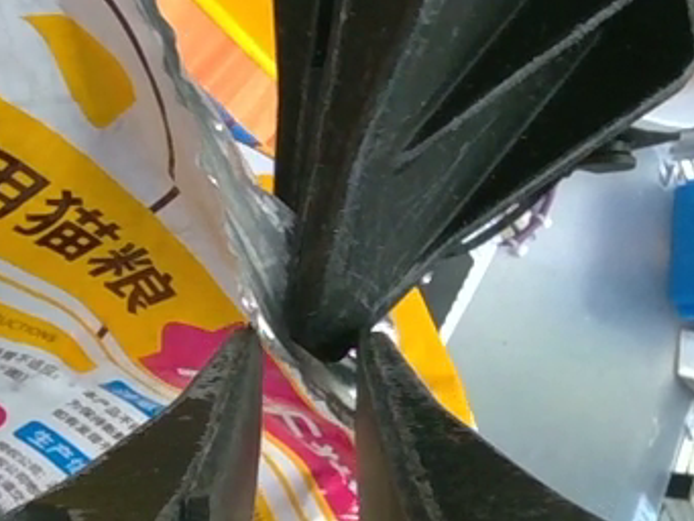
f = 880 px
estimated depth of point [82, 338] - 7.6 inches.
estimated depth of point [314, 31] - 4.8 inches.
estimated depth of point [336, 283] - 5.2 inches.
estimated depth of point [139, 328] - 7.5 inches.
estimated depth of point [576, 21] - 5.0 inches.
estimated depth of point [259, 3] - 18.4 inches.
